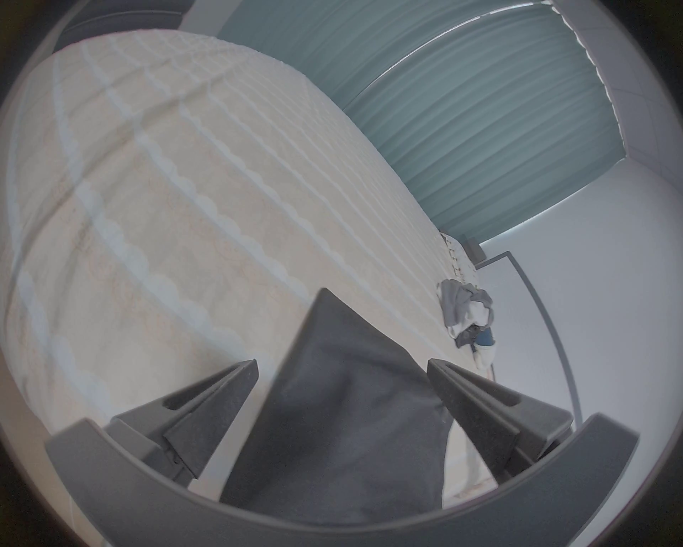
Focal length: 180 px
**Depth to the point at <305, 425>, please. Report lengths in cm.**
about 10.8cm

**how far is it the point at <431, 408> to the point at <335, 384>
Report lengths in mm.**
about 199mm

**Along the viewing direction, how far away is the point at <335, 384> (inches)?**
about 5.6in

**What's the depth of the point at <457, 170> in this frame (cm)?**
about 122.5cm

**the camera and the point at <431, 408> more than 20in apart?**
no

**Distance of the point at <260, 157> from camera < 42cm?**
yes

